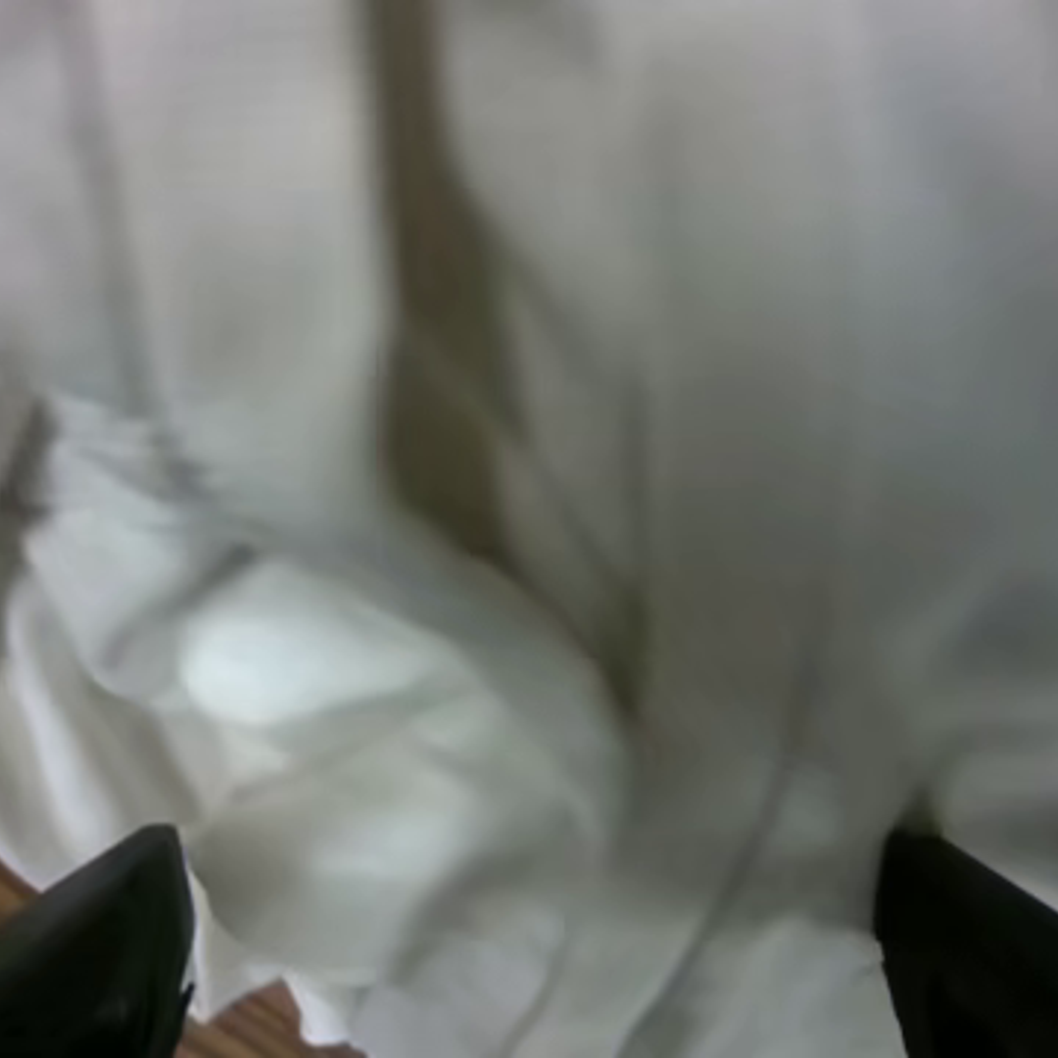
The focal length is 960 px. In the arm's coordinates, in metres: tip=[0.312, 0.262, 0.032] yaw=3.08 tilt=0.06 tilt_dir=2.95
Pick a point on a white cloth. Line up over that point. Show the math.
White cloth: pixel (595, 530)
Where the gripper would land: (546, 770)
Error right in the image ≈ 0.006 m
Error up in the image ≈ 0.027 m
Image right, in the arm's axes = (cos(yaw), sin(yaw)) = (cos(3.08), sin(3.08)) = (-0.998, 0.062)
Image up, in the arm's axes = (-sin(yaw), cos(yaw)) = (-0.062, -0.998)
Move = error right * image right + error up * image up = 0.006 * (-0.998, 0.062) + 0.027 * (-0.062, -0.998) = (-0.008, -0.027) m
Goal = tip + move = (0.312, 0.262) + (-0.008, -0.027) = (0.304, 0.235) m
Distance to move = sqrt((-0.008)^2 + (-0.027)^2) = 0.028 m
Lined up already (within 0.02 m)? 0.028 >= 0.02, so no
